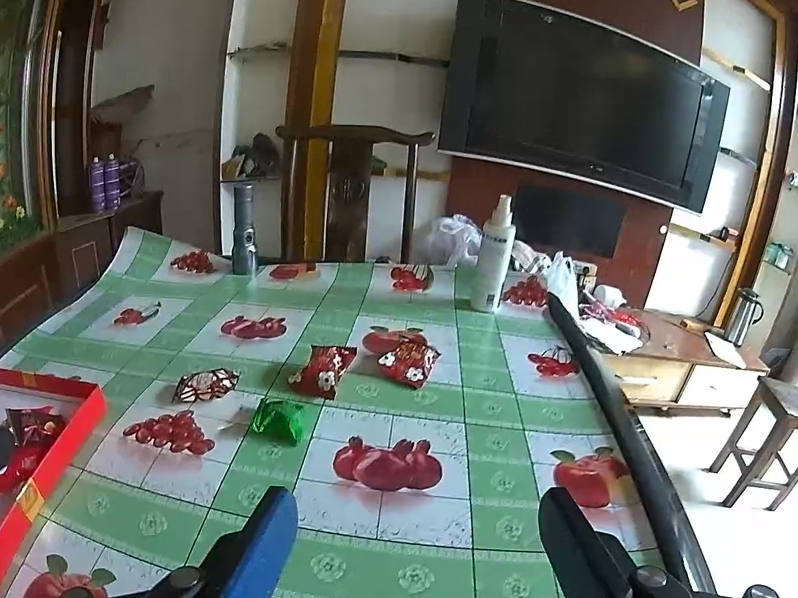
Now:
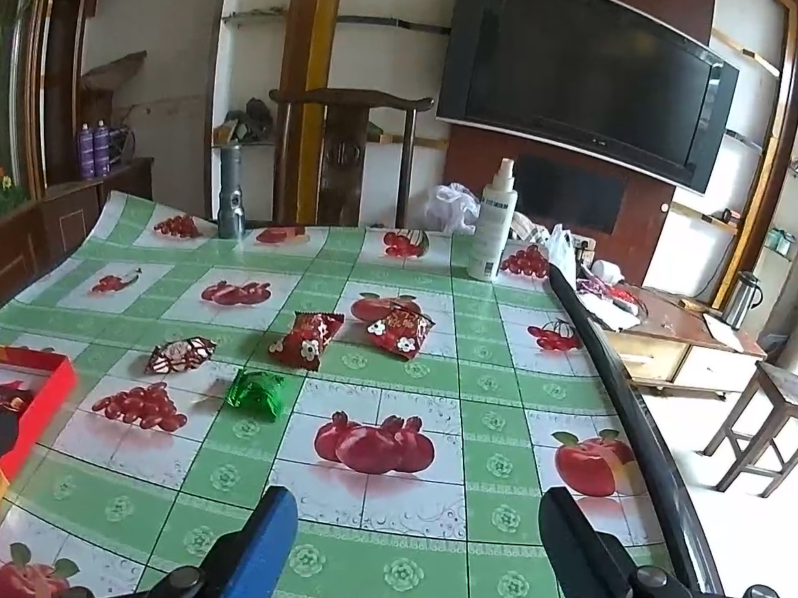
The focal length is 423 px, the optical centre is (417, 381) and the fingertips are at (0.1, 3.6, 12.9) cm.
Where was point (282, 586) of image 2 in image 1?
[306, 590]
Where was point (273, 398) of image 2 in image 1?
[294, 425]
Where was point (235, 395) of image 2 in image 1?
[259, 422]
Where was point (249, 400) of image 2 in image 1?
[272, 426]
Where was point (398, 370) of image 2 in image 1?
[407, 397]
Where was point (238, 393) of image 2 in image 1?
[262, 420]
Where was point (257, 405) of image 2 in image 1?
[279, 431]
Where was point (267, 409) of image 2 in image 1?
[289, 434]
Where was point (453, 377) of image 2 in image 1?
[459, 403]
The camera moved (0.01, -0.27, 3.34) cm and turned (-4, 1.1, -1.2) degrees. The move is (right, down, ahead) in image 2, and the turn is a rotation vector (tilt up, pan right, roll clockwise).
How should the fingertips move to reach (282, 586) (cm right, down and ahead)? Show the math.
Same point in image 1: (306, 590)
Lens distortion: large, but it has little effect on this depth
With the camera's turn undone = (306, 590) rotated by (4, -1.1, 1.2) degrees = (297, 553)
Shift in y = 553 - 586 = -33 px
Pixels from centre = 553 - 381 = 172 px
Depth = (focal length * move down - pixels from centre * move ahead) / shift = (423 * (-0.27) - 172 * 3.34) / (-33) = (-114.21 - 574.48) / (-33) = -688.69 / (-33) = 20.9 cm
Right of the camera: about -7.6 cm
Down from the camera: about 11.6 cm
From the fingertips = (right, down, depth) - fingertips = (-7.6, 11.6, 20.9) - (0.1, 3.6, 12.9) = (-7.7, 8.0, 8.0) cm
Between the fingers? no
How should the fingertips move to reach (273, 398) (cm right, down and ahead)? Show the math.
Same point in image 1: (294, 425)
Lens distortion: too large to triangulate
Estimated depth: about 31.2 cm
Right of the camera: about -11.1 cm
Down from the camera: about 1.3 cm
From the fingertips = (right, down, depth) - fingertips = (-11.1, 1.3, 31.2) - (0.1, 3.6, 12.9) = (-11.2, -2.3, 18.3) cm
Between the fingers? no
